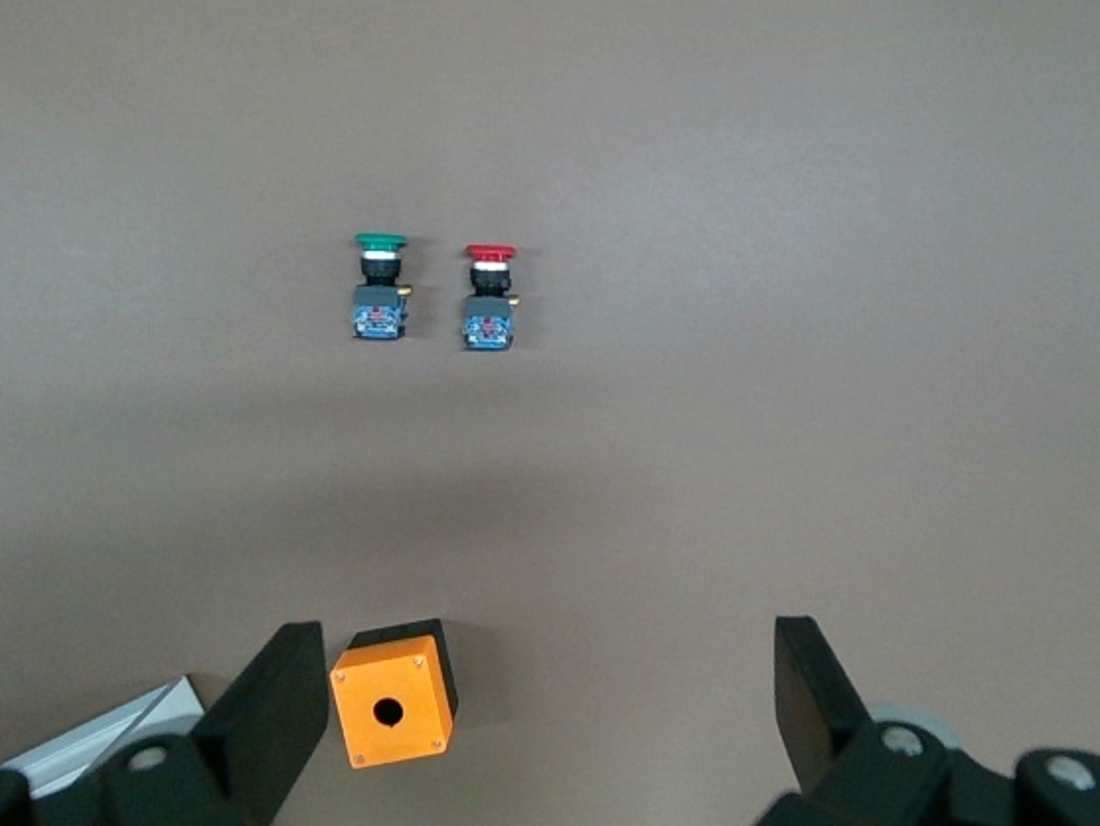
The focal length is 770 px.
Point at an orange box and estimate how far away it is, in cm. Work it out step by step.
Pixel: (392, 682)
Endpoints: (381, 628), (408, 758)
Size in pixels = √((408 - 381)² + (758 - 628)²) = 133 px
Physical size ≈ 9.8 cm
Distance from the camera = focal length · physical size / size in pixels = 770 · 9.8 / 133 = 56.7 cm
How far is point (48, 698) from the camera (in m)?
0.62
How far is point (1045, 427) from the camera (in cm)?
61.6
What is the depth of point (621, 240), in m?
0.59
